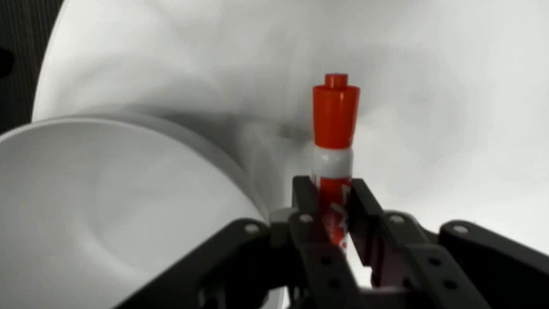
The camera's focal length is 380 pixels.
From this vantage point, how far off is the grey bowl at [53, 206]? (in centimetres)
Around 22.1 cm

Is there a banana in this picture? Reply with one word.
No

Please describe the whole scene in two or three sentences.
A black gripper is holding a marker with a red cap over a white surface. To the left is a round white container with an open top. A dark area shows in the upper left corner.

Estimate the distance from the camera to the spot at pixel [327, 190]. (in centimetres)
Around 16.3 cm

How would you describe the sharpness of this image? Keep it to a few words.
Somewhat soft and slightly blurry

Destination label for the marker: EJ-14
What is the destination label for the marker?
The destination label for the marker is EJ-14.

